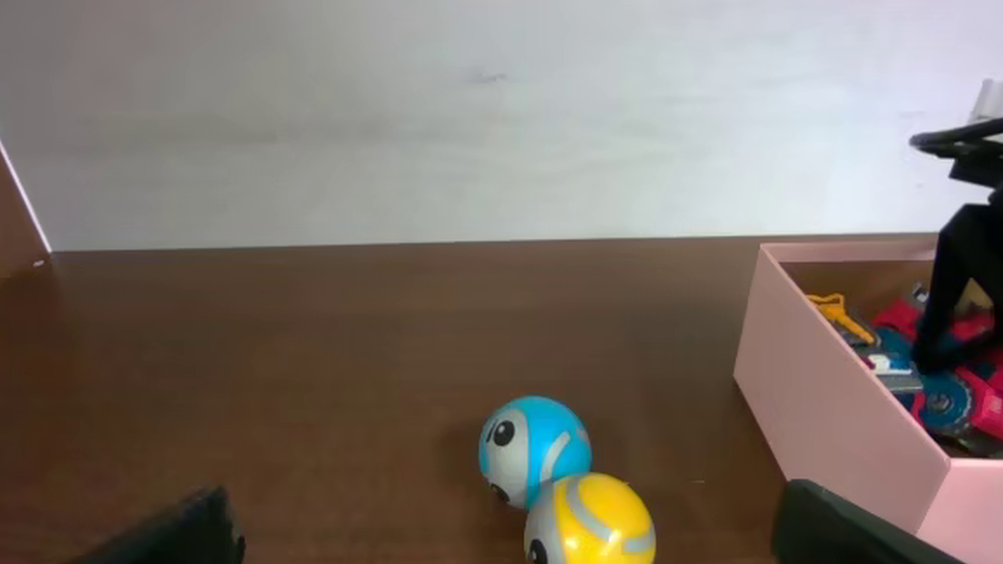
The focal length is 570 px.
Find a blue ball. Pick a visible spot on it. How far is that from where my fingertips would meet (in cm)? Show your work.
Where the fingertips would meet: pixel (506, 513), depth ~ 9.5 cm
Blue ball: pixel (535, 445), depth ~ 27.7 cm
Forward = object depth - fingertip depth = 27.7 - 9.5 = 18.2 cm
Right of the fingertips ~ 1.2 cm
Down from the fingertips ~ 3.1 cm
Total distance = sqrt(forward**2 + right**2 + down**2) = sqrt(18.2**2 + 1.2**2 + 3.1**2) = 18.5 cm
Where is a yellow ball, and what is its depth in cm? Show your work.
Pixel: (589, 526)
Edge pixels: (524, 543), (655, 543)
Span in pixels = 655 - 524 = 131 px
True span ~ 5.5 cm
Distance = focal length * true span / span in pixels = 570 * 5.5 / 131 = 23.9 cm
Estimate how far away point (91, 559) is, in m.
0.067
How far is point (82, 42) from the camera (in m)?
0.539
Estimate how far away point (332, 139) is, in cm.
57.8
